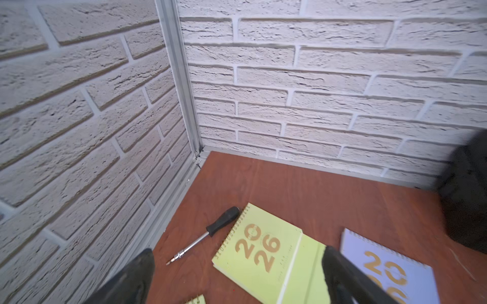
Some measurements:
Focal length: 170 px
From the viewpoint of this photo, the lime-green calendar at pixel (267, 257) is thirty-five centimetres away.
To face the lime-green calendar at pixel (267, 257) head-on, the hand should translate six centimetres to the right and twenty-five centimetres down.
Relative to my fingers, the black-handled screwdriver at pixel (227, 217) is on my left.
